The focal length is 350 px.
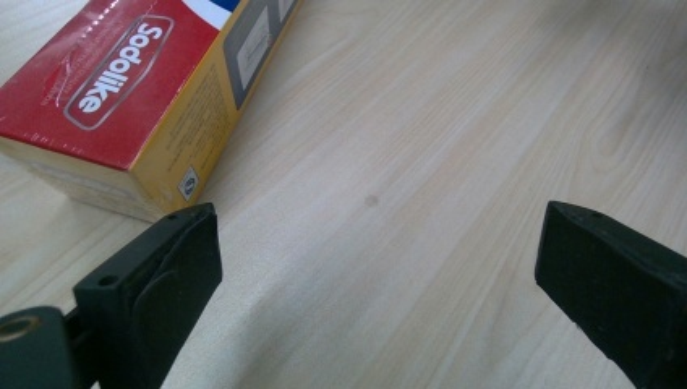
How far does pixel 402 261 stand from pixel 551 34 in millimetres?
199

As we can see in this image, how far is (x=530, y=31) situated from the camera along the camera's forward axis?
0.235 meters

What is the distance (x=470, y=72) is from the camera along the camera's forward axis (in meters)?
0.209

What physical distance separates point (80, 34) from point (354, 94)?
0.390 feet

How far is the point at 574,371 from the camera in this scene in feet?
0.458

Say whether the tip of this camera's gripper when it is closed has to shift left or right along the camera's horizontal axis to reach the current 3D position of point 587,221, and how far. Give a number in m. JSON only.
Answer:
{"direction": "right", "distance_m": 0.044}

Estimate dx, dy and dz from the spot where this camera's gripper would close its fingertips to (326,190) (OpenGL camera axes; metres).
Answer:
(-0.018, 0.008, -0.048)

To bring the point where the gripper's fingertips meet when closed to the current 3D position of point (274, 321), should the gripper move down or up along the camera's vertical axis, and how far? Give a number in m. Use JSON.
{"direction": "down", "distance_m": 0.042}

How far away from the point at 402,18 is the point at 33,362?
0.235 m

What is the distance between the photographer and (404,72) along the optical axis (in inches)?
7.93

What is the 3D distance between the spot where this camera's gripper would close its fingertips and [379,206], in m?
0.049

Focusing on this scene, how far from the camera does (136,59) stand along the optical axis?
0.390 ft

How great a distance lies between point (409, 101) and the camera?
0.192 meters

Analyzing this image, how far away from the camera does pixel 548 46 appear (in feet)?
0.757

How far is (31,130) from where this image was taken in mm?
103

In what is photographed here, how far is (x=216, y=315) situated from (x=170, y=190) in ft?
0.162

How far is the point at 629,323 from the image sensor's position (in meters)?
0.067

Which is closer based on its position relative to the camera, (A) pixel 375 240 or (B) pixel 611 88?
(A) pixel 375 240

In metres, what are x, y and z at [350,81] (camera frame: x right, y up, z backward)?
(0.005, 0.061, -0.192)

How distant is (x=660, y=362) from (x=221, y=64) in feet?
0.497

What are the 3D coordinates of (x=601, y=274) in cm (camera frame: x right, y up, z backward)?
(5.4, -1.7, -7.3)

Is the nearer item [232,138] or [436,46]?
[232,138]

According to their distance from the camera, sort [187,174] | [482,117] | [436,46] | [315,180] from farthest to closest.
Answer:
1. [436,46]
2. [482,117]
3. [315,180]
4. [187,174]

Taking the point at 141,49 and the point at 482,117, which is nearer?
the point at 141,49

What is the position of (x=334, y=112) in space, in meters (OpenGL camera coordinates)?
(-0.004, 0.042, -0.181)

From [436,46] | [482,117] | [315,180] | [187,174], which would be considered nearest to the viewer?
[187,174]
